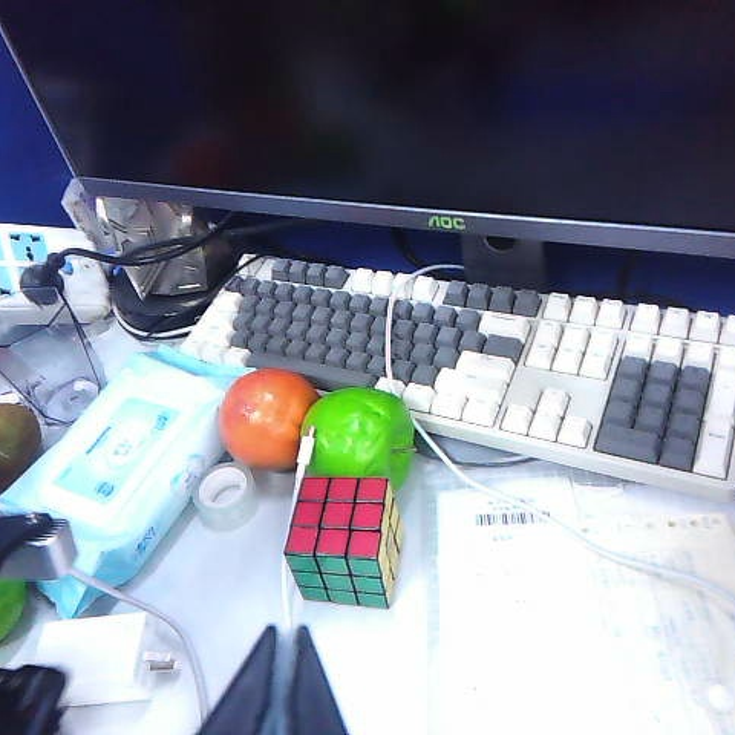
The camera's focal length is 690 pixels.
**Question:** If the green apple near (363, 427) and the monitor are sorted by x with reverse=True, which ends up last, the green apple or the monitor? Format: JSON
**Answer:** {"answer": "the green apple"}

**Question:** If a finger tracing straight across the picture must touch the green apple before the monitor, does it start from the right or left? Format: JSON
**Answer:** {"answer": "left"}

